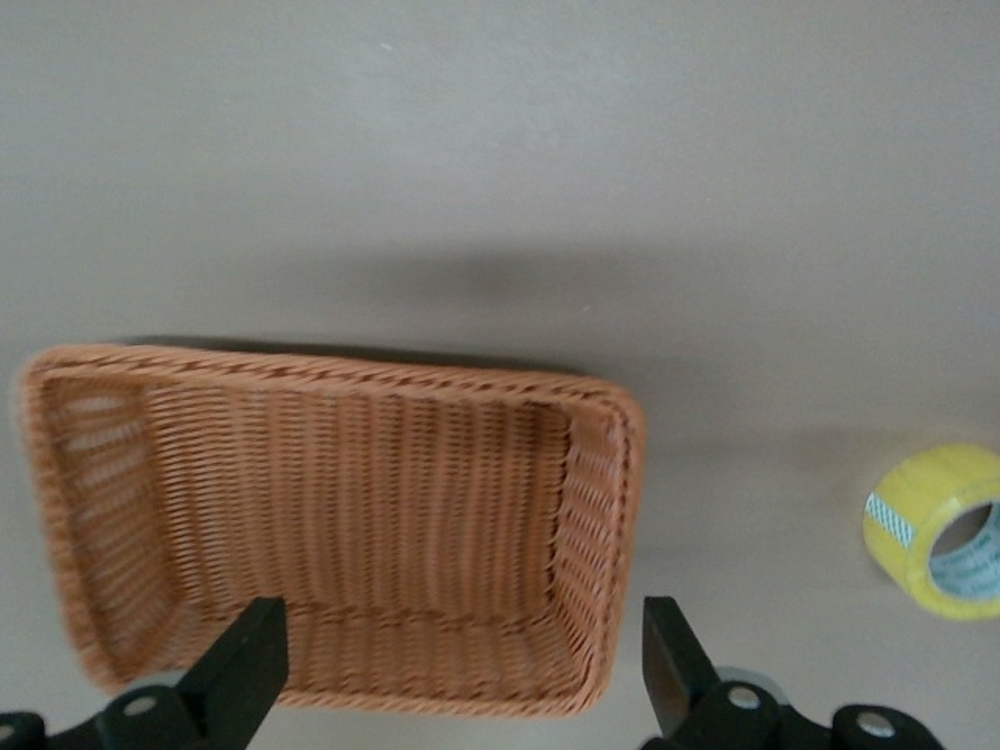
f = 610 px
**Where in the image do you see the tape, and how far from the camera (in cm)?**
(938, 532), 38.6 cm

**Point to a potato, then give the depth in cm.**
Not in this picture

